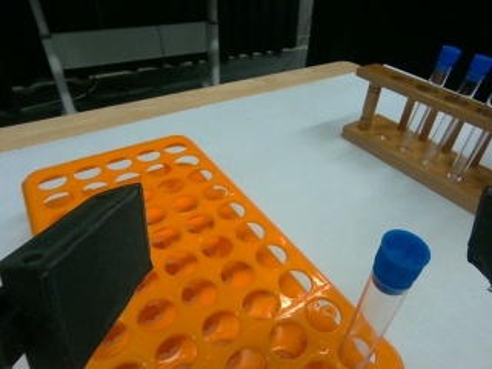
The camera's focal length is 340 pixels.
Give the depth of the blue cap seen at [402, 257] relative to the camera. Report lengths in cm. approx. 10.8 cm
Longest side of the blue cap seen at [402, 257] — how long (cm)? approx. 2.3 cm
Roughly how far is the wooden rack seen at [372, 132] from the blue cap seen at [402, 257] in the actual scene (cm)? approx. 30.6 cm
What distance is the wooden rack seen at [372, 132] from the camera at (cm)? approx. 39.3 cm
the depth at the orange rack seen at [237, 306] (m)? approx. 0.166 m
